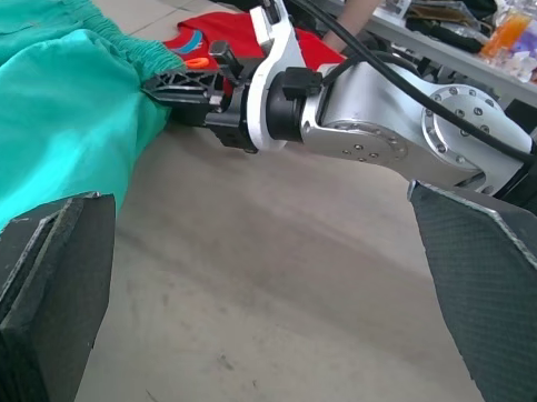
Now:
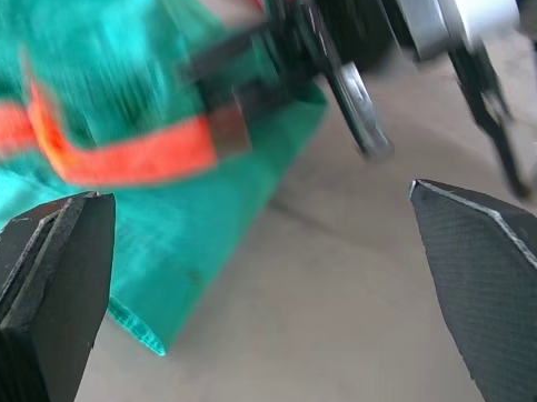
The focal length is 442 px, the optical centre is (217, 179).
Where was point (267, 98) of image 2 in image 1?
moved
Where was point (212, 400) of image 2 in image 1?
out of view
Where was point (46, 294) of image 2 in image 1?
on the gripper
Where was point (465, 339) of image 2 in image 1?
on the gripper
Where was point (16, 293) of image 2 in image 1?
on the gripper
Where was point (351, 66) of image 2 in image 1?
moved
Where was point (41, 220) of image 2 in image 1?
on the gripper
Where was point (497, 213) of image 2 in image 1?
on the gripper
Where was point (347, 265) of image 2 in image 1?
out of view
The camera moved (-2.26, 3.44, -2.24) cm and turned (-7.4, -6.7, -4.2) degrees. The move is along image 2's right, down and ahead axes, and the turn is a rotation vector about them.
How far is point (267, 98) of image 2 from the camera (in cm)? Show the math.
Same point in image 1: it moved, so can't triangulate
Depth by eye ≈ 18.6 cm
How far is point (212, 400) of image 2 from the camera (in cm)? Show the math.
Same point in image 1: out of view, so can't triangulate
Depth by eye ≈ 14.3 cm
